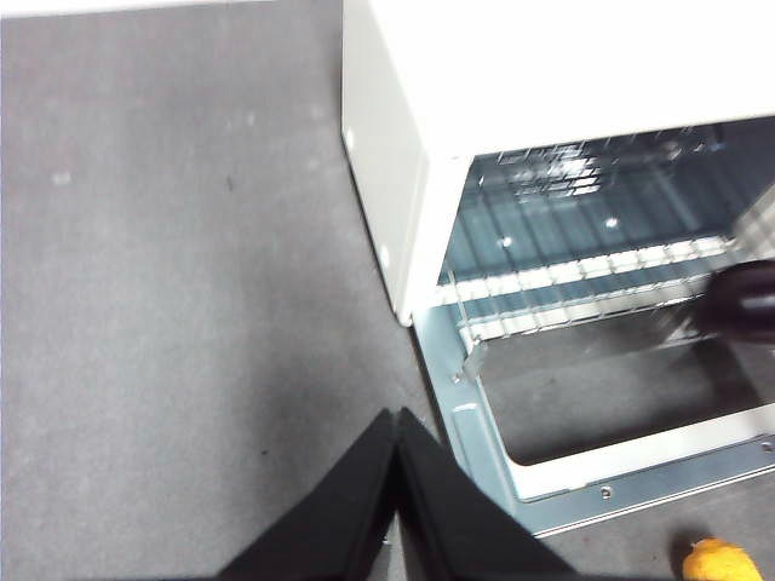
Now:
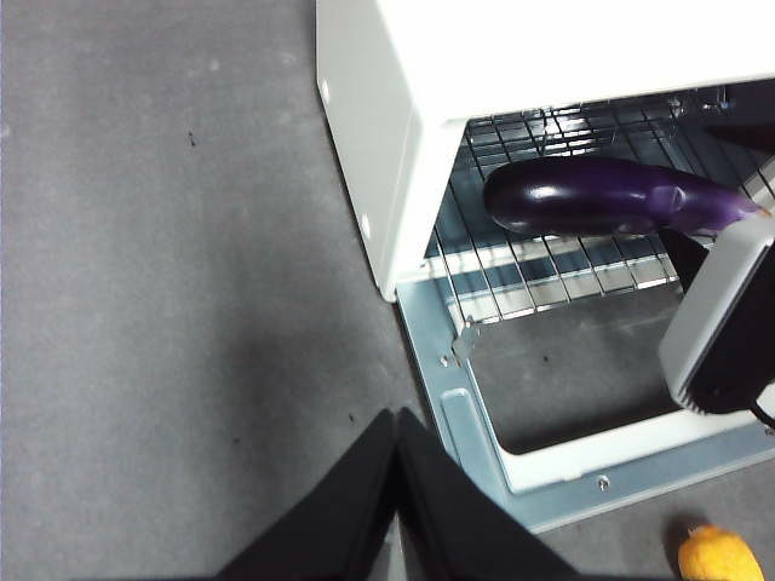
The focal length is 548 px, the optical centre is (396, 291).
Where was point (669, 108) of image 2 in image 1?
[667, 151]
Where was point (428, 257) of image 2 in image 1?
[440, 284]
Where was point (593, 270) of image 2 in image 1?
[595, 297]
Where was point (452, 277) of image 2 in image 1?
[463, 303]
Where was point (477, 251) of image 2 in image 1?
[486, 280]
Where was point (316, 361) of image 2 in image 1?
[338, 380]
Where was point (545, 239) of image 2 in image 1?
[549, 269]
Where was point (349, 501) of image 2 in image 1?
on the gripper
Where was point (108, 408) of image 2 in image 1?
[150, 421]
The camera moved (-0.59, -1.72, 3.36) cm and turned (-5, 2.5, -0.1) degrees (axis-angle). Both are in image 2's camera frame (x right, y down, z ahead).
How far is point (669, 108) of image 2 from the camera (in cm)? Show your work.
Same point in image 1: (667, 151)
Lens distortion: small
With the camera's turn undone = (667, 151) rotated by (5, -2.5, 0.1) degrees = (645, 103)
Disparity in x = 645 - 669 = -24 px
Pixels from centre = 645 - 396 = 249 px
Depth = (focal length * move right - pixels from centre * move ahead) / disparity = (548 * (-0.59) - 249 * 3.36) / (-24) = (-323.32 - 836.64) / (-24) = -1159.96 / (-24) = 48.3 cm
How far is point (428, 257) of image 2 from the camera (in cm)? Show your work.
Same point in image 1: (440, 284)
Lens distortion: small
With the camera's turn undone = (440, 284) rotated by (5, -2.5, 0.1) degrees = (416, 236)
Disparity in y = 236 - 257 = -21 px
Pixels from centre = 236 - 291 = -55 px
Depth = (focal length * move down - pixels from centre * move ahead) / disparity = (548 * (-1.72) - (-55) * 3.36) / (-21) = (-942.56 - (-184.8)) / (-21) = -757.76 / (-21) = 36.1 cm
